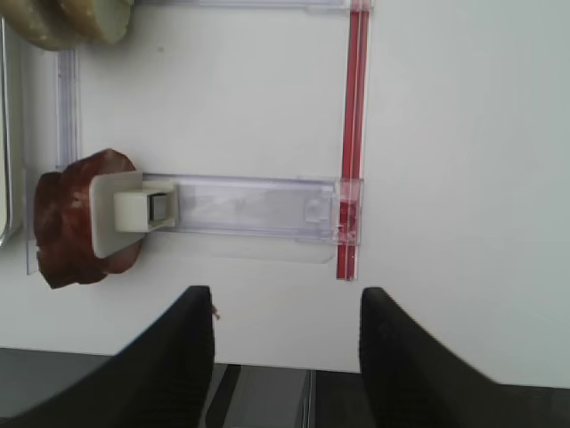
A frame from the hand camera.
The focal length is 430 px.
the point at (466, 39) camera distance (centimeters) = 23.4
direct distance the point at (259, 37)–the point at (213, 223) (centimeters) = 10.8
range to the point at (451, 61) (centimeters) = 23.6
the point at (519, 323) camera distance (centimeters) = 25.1
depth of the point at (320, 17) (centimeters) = 23.7
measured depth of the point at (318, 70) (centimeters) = 24.1
